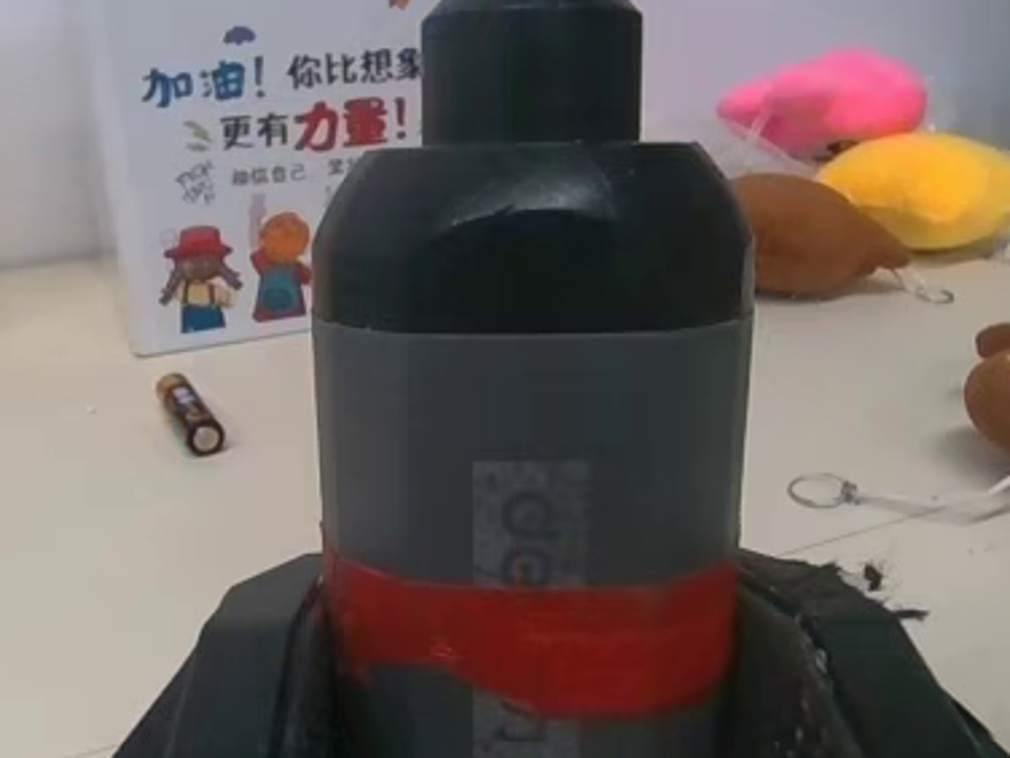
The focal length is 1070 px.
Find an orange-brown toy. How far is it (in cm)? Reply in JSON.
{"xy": [820, 243], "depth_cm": 47.6}
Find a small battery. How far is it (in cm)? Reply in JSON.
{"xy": [205, 436], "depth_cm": 36.1}
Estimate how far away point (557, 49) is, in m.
0.074
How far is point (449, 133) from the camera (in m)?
0.079
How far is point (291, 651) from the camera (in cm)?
7.6
